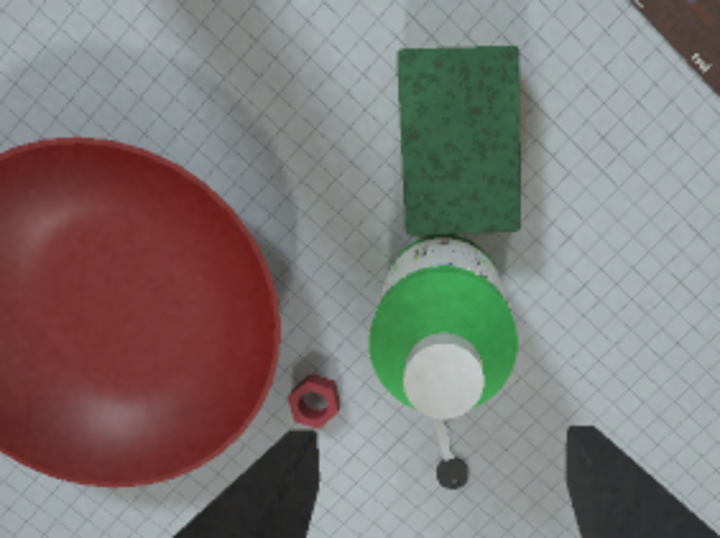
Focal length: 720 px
Q: Forward gap along the approach axis between gripper tips and the sponge?
A: Roughly 9.0 inches.
Q: To center the key on the gripper's axis, what sideways and vertical motion is required?
A: Right 0.2 inches, then down 5.6 inches.
Q: On which side, left or right, of the fingers is the nut?
A: Left.
